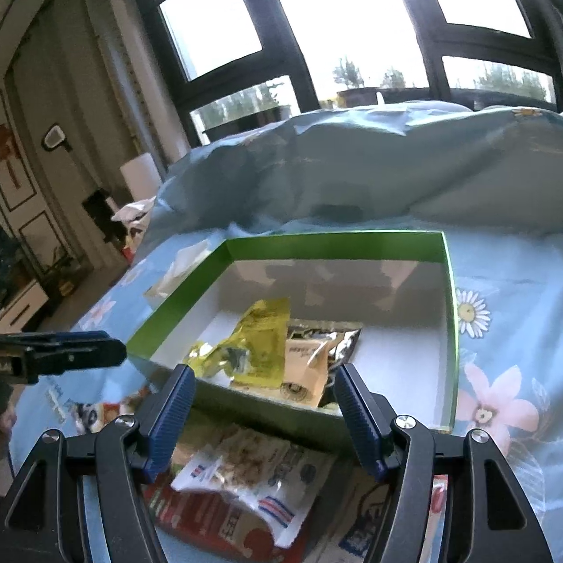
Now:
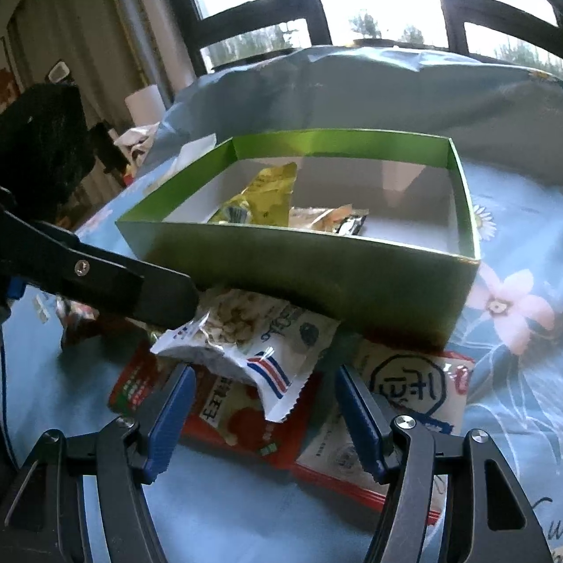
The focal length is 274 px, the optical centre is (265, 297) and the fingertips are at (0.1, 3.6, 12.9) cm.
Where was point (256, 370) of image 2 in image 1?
[266, 512]
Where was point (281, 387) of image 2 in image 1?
[286, 520]
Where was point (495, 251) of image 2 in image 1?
[487, 349]
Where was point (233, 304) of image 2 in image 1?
[241, 445]
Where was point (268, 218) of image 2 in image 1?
[266, 359]
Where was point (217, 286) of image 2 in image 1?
[225, 422]
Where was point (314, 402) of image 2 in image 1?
[313, 520]
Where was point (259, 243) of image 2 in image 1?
[261, 400]
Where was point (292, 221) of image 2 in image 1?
[289, 360]
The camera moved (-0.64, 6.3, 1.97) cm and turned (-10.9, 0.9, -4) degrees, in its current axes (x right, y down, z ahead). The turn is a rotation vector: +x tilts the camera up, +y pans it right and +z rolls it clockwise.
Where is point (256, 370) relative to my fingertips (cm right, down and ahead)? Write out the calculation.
In image 1: (266, 512)
Lens distortion: too large to triangulate
Depth by eye ≈ 11.8 cm
Right of the camera = (x − centre x) × depth ÷ focal length = (256 − 265) × 11.8 ÷ 274 = -0.4 cm
Down from the camera = (y − centre y) × depth ÷ focal length = (370 − 297) × 11.8 ÷ 274 = 3.1 cm
From the fingertips = (right, down, depth) − fingertips = (-0.4, 3.1, 11.8) − (0.1, 3.6, 12.9) = (-0.5, -0.5, -1.1) cm
Is that point where the fingertips would close? yes
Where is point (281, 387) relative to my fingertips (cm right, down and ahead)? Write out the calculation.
In image 1: (286, 520)
Lens distortion: too large to triangulate
Depth by eye ≈ 11.8 cm
Right of the camera = (x − centre x) × depth ÷ focal length = (281 − 265) × 11.8 ÷ 274 = 0.7 cm
Down from the camera = (y − centre y) × depth ÷ focal length = (387 − 297) × 11.8 ÷ 274 = 3.9 cm
From the fingertips = (right, down, depth) − fingertips = (0.7, 3.9, 11.8) − (0.1, 3.6, 12.9) = (0.6, 0.3, -1.1) cm
Is that point where the fingertips would close? yes
